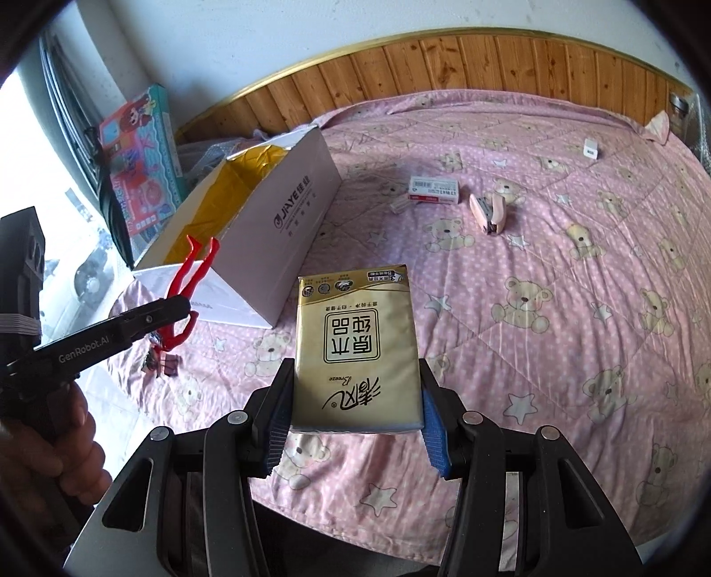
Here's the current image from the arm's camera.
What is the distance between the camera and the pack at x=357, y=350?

The pack at x=357, y=350 sits about 10.6 cm away.

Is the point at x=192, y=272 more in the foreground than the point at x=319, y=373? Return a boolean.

False

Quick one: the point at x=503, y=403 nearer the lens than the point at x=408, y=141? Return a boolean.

True

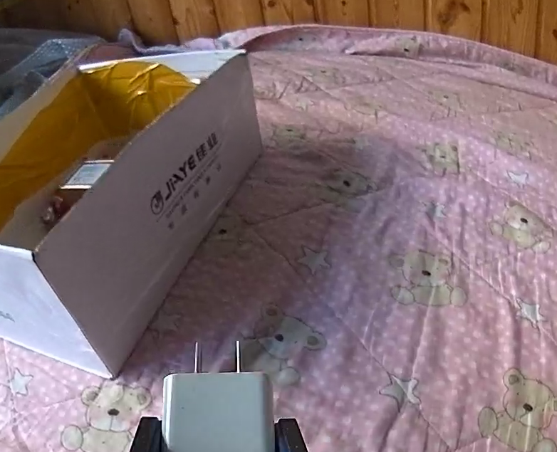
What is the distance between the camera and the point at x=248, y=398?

The point at x=248, y=398 sits about 10.7 cm away.

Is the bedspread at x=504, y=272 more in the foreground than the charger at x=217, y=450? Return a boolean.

False

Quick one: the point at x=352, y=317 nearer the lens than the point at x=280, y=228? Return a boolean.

True

